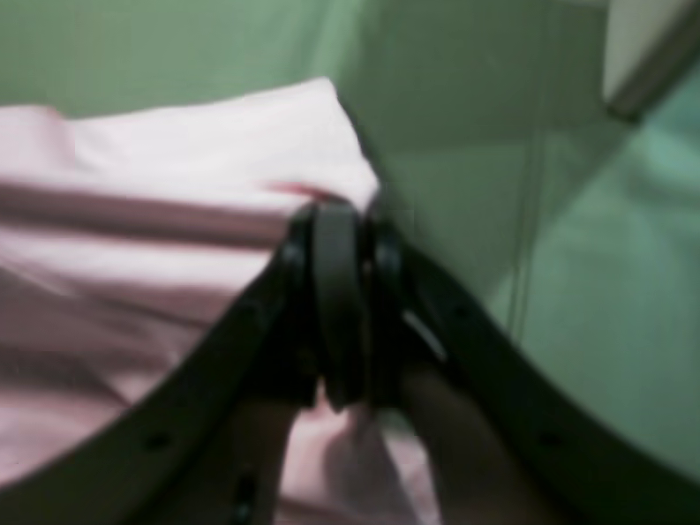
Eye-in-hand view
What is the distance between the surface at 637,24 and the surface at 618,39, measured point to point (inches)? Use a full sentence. A string stretched from the surface at 637,24 to the surface at 618,39 would measure 1.1 in.
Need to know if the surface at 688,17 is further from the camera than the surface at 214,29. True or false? False
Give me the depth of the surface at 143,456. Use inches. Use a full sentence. The range from the camera to the surface at 143,456 is 2.2 in.
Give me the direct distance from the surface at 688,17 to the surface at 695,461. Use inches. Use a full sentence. The straight-line distance between the surface at 688,17 and the surface at 695,461 is 8.3 in.
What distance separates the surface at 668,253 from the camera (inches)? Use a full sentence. The surface at 668,253 is at a depth of 10.4 in.
